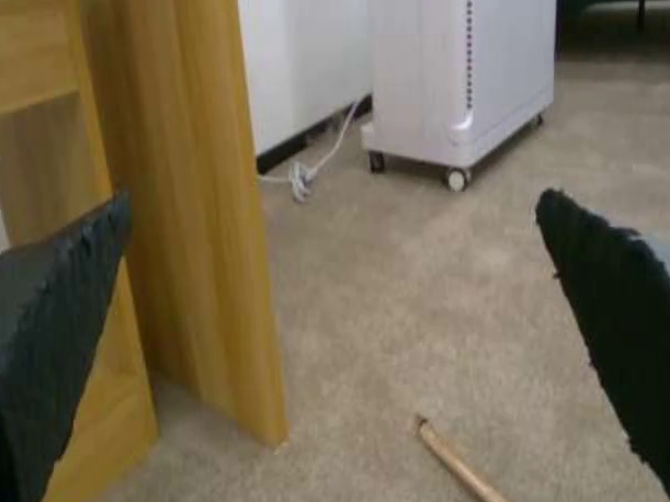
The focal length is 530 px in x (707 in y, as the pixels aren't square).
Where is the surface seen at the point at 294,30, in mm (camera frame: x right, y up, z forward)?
(-126, 510, 1611)

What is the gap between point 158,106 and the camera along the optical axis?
651 mm

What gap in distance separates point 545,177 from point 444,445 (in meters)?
0.80

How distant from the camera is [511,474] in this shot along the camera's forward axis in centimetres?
66.6

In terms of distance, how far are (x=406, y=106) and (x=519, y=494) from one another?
836 mm

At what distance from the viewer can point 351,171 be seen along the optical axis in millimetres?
1506

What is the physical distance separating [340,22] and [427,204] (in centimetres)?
71.8

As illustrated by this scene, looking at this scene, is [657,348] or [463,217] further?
[463,217]

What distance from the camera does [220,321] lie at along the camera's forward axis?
71.0 centimetres

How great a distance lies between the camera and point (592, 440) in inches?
27.31

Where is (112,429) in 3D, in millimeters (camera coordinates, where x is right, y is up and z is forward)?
(-298, -178, 700)

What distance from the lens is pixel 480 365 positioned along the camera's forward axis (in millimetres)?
821

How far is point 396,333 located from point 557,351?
242mm

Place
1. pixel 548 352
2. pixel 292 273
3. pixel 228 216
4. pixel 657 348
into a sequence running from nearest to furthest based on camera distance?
pixel 657 348, pixel 228 216, pixel 548 352, pixel 292 273

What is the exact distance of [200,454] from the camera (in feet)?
2.40

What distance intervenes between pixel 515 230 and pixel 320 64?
0.84 m

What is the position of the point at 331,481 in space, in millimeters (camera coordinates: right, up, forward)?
(-6, -215, 678)

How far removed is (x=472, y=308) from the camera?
3.080 ft

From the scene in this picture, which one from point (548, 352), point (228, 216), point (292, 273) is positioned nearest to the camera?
point (228, 216)

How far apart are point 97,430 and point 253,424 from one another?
207 mm

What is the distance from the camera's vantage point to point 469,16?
1.17 metres

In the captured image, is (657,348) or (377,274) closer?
(657,348)
